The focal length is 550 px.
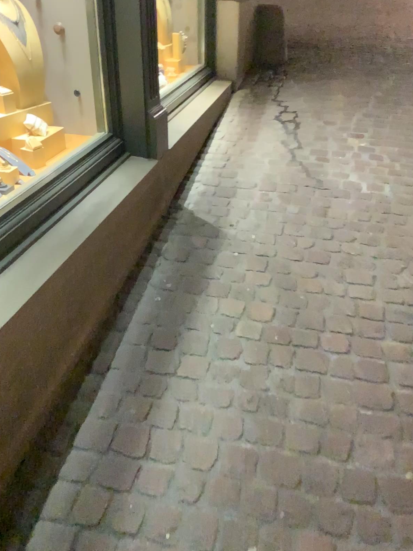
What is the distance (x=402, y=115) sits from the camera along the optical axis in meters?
3.73

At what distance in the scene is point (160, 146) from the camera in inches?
96.9

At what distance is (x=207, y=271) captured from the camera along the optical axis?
2185mm

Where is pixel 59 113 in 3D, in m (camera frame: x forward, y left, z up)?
(2.44, 0.65, 0.72)

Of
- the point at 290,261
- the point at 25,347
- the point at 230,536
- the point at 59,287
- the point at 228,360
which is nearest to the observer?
the point at 230,536

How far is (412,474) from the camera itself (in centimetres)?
142

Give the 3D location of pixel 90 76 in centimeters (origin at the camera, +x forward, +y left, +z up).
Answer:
(231, 48, 83)

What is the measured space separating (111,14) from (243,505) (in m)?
1.84

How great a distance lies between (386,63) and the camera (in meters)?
4.89

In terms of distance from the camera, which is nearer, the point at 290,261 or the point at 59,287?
the point at 59,287

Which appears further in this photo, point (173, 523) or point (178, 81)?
point (178, 81)

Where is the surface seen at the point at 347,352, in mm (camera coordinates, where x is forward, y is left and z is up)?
(1800, -464, -252)

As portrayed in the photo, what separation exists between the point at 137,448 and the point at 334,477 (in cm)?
53

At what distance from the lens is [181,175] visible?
2804mm

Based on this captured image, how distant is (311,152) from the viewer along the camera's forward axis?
319 centimetres

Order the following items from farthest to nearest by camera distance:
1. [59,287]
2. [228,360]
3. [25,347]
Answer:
[228,360], [59,287], [25,347]

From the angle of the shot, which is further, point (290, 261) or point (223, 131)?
point (223, 131)

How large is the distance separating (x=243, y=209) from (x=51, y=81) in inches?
40.2

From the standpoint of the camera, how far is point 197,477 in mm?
1428

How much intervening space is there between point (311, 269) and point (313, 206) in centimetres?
55

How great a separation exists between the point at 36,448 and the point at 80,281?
20.0 inches

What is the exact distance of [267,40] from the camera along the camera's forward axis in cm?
463

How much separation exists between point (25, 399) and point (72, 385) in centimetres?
24
